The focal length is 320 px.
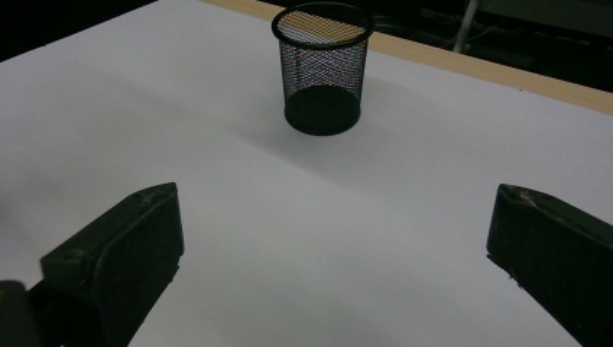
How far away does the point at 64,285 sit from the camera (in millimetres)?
52

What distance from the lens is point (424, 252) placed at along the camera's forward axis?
234mm

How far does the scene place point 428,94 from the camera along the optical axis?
36.1 cm

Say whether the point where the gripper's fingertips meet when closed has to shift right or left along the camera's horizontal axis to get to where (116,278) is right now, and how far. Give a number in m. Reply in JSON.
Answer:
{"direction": "left", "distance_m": 0.045}

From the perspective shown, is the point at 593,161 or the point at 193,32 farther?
the point at 193,32

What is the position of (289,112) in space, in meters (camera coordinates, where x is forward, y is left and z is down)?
(0.321, 0.016, -0.062)

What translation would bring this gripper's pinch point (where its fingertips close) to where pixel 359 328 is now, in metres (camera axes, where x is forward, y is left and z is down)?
(0.089, -0.025, 0.094)

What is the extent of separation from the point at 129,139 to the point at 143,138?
0.015 m

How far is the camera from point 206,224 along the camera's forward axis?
0.255 m

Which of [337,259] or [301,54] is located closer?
[337,259]

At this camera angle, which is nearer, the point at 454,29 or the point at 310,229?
the point at 310,229

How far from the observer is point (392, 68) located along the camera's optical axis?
39.9 centimetres

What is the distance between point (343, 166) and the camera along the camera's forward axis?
29.3cm

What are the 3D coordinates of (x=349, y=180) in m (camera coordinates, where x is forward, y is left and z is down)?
(0.282, -0.039, 0.006)

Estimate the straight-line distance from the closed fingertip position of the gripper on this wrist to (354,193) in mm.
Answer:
164

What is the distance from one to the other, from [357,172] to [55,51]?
1.558 feet

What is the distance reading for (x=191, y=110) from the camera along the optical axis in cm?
35.4

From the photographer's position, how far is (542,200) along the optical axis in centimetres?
7.5

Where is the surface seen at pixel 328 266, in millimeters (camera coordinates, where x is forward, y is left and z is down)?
(229, -17, 68)

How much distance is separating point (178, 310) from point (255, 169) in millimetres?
131

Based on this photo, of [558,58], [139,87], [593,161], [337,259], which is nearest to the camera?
[337,259]

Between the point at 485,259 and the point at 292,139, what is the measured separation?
0.196m

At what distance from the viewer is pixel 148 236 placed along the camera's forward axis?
0.068 metres

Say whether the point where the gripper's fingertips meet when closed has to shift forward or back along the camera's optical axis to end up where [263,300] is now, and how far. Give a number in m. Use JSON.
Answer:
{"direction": "forward", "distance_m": 0.103}

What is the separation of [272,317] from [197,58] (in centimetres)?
35.9

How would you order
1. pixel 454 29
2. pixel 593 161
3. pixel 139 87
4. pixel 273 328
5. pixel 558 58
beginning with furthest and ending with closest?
pixel 454 29
pixel 558 58
pixel 139 87
pixel 593 161
pixel 273 328

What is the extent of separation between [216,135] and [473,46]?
1839 millimetres
